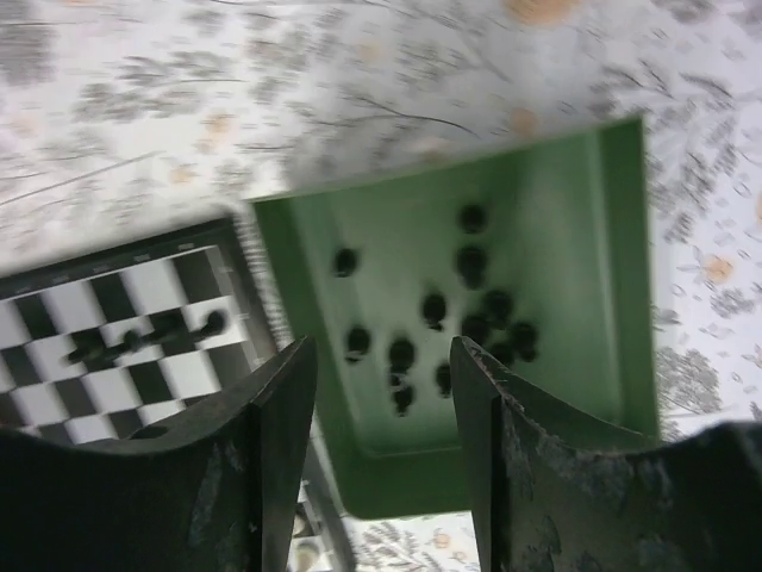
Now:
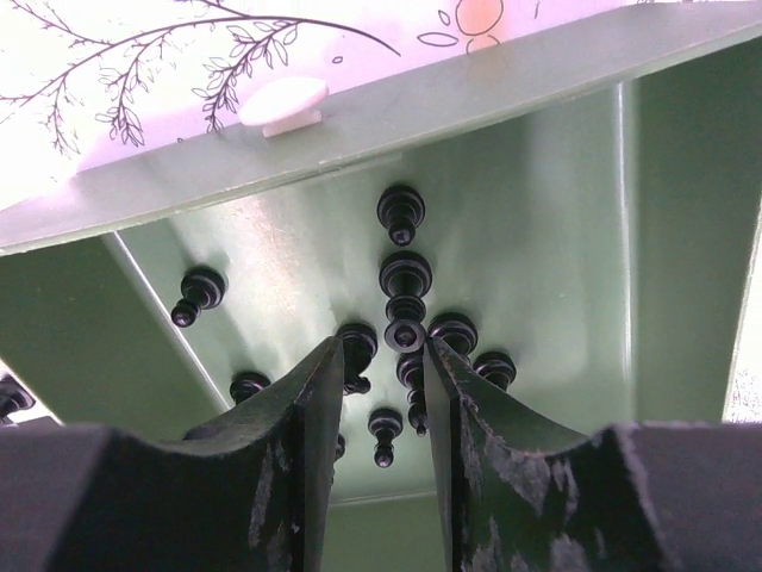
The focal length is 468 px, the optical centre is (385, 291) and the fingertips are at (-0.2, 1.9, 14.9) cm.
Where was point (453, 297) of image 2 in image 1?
[498, 282]
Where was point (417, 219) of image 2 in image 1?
[480, 224]
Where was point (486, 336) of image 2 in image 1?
[519, 311]
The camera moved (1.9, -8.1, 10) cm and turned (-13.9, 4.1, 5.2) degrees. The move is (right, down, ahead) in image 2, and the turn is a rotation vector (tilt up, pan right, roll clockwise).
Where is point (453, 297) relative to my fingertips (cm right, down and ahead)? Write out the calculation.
In image 1: (498, 282)
Lens distortion: small
Without the rotation = (498, 282) rotated by (13.9, -4.1, -5.2) degrees = (460, 158)
Parallax in y = 158 - 297 = -139 px
Pixels from centre = 158 - 291 = -133 px
Depth = (focal length · move down - pixels from centre · move ahead) / parallax = (468 · (-8.1) - (-133) · 10) / (-139) = (-3790.8 - (-1330)) / (-139) = -2460.8 / (-139) = 17.7 cm
Right of the camera = (x - centre x) · depth / focal length = (453 - 385) · 17.7 / 468 = 2.6 cm
Down from the camera = (y - centre y) · depth / focal length = (297 - 291) · 17.7 / 468 = 0.2 cm
From the fingertips = (right, down, depth) - fingertips = (2.6, 0.2, 17.7) - (-0.2, 1.9, 14.9) = (2.8, -1.7, 2.8) cm
Would closing now pinch that exact spot? no
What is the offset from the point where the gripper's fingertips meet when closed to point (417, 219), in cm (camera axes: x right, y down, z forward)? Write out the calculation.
In image 1: (480, 224)
Lens distortion: small
Without the rotation = (480, 224) rotated by (13.9, -4.1, -5.2) degrees = (439, 96)
Parallax in y = 96 - 219 = -123 px
Pixels from centre = 96 - 291 = -195 px
Depth = (focal length · move down - pixels from centre · move ahead) / parallax = (468 · (-8.1) - (-195) · 10) / (-123) = (-3790.8 - (-1950)) / (-123) = -1840.8 / (-123) = 15.0 cm
Right of the camera = (x - centre x) · depth / focal length = (417 - 385) · 15.0 / 468 = 1.0 cm
Down from the camera = (y - centre y) · depth / focal length = (219 - 291) · 15.0 / 468 = -2.3 cm
From the fingertips = (right, down, depth) - fingertips = (1.0, -2.3, 15.0) - (-0.2, 1.9, 14.9) = (1.2, -4.2, 0.1) cm
Would closing now pinch that exact spot? no
